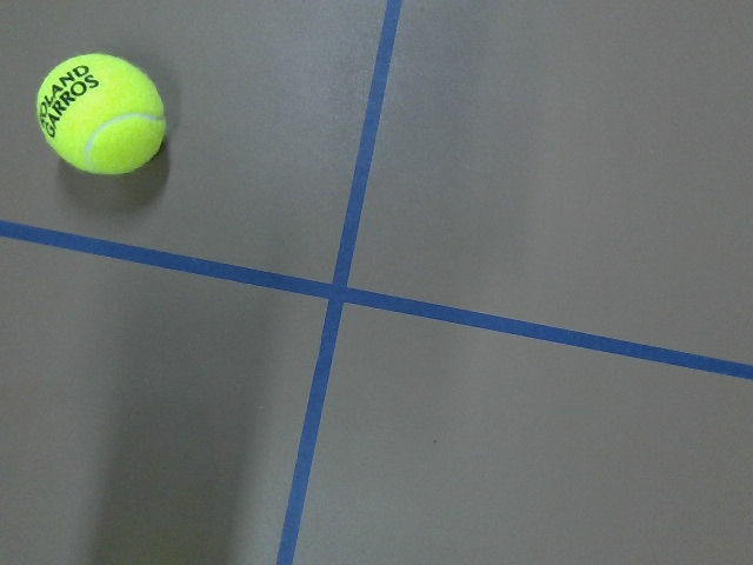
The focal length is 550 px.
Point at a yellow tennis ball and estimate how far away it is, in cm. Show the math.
Pixel: (100, 111)
Edge pixels: (95, 54), (107, 173)
Apparent size = √((107 - 95)² + (173 - 54)²) = 120 px
Physical size ≈ 6.5 cm
Distance from the camera = focal length × physical size / apparent size = 550 × 6.5 / 120 = 29.8 cm
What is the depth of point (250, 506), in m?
0.340
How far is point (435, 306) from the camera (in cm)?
36.3
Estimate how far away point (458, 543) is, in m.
0.349
